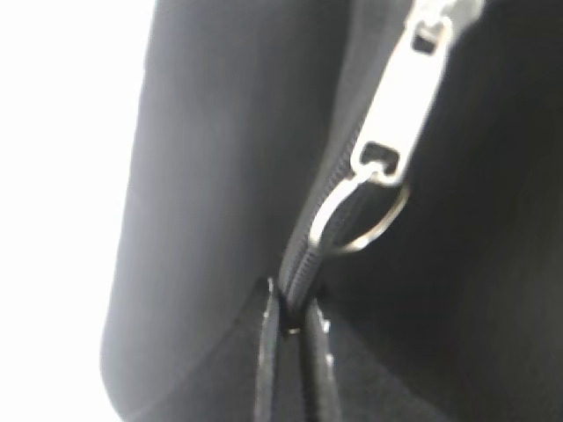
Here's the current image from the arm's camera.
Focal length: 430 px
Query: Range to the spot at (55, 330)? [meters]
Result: 0.188 m
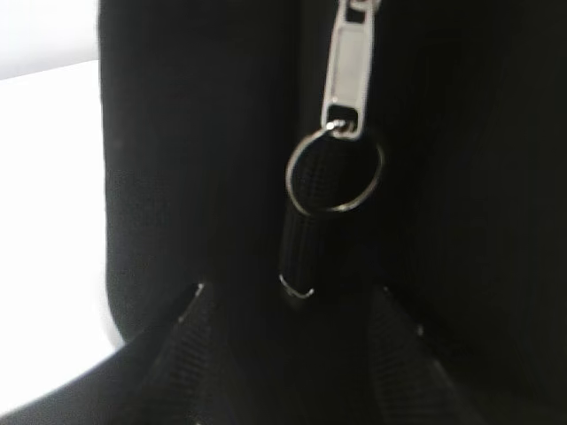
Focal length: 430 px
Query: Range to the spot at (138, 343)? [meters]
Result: 0.086 m
